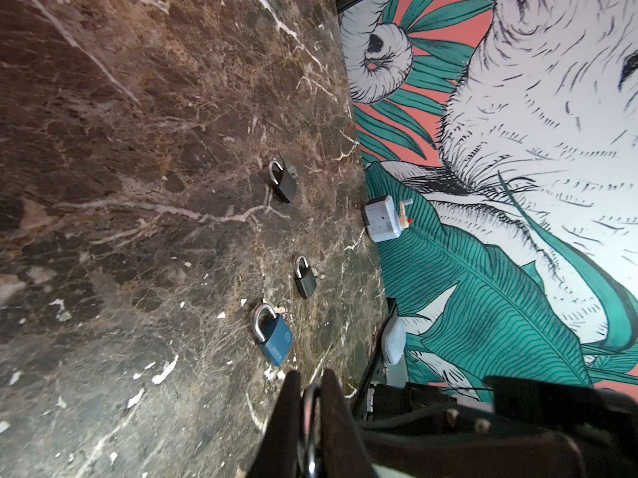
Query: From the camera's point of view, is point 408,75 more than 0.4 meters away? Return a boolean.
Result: true
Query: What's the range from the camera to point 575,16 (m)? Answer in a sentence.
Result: The camera is separated from point 575,16 by 0.490 meters.
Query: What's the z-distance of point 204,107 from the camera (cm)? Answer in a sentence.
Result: Relative to the camera, point 204,107 sits at a depth of 23.9 centimeters.
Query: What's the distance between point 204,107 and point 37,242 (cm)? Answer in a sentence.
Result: As the crow flies, point 204,107 to point 37,242 is 16.1 centimeters.
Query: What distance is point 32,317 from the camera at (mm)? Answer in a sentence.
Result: Looking through the camera, point 32,317 is about 131 millimeters away.
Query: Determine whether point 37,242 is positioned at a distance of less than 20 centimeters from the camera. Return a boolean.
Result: true
